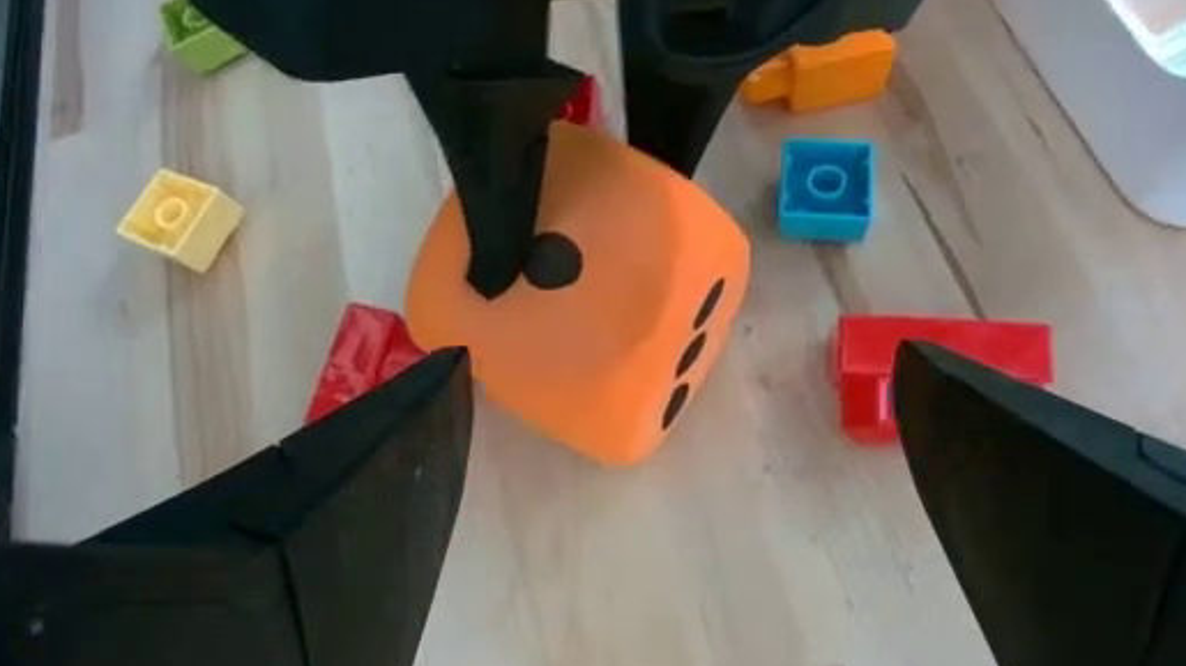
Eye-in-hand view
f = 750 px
The range from the camera to the yellow block at column 176, row 213 is 0.306 m.
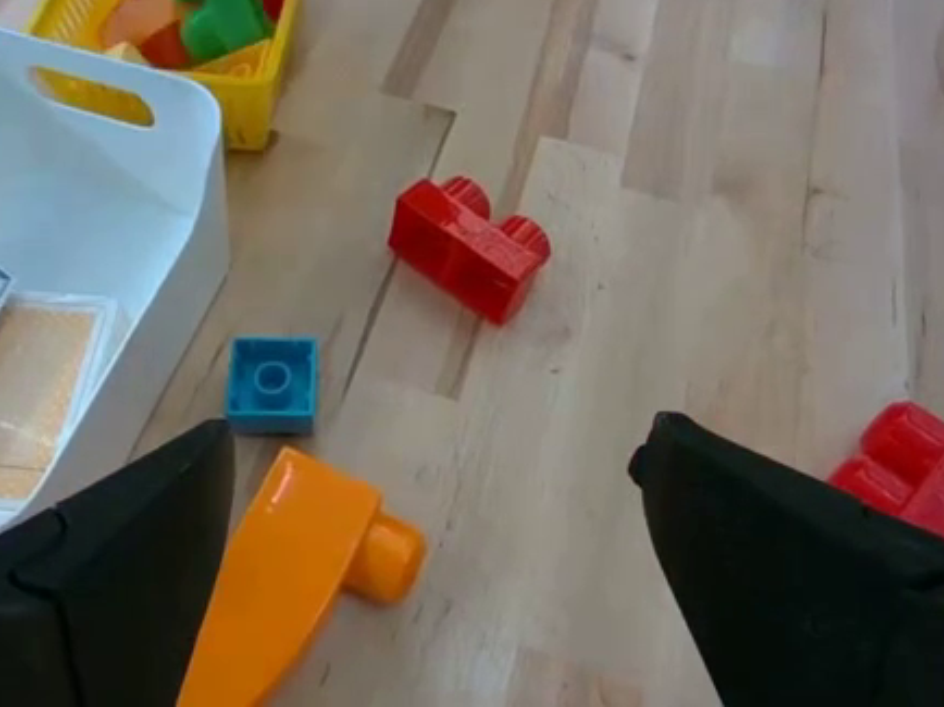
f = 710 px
The range from the camera to the small blue block at column 270, row 383 is 0.268 m.
